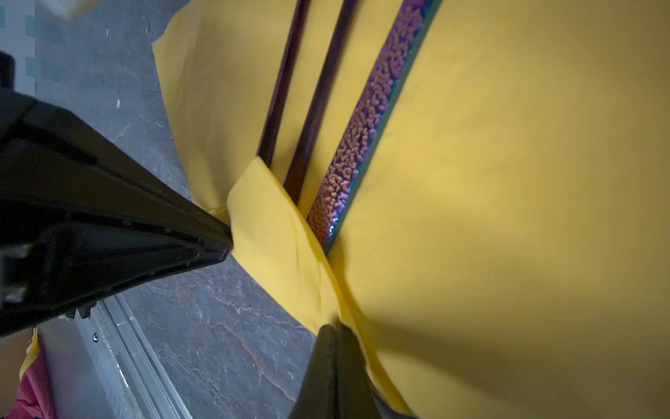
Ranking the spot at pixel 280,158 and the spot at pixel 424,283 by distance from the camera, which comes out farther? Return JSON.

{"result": "spot at pixel 280,158"}

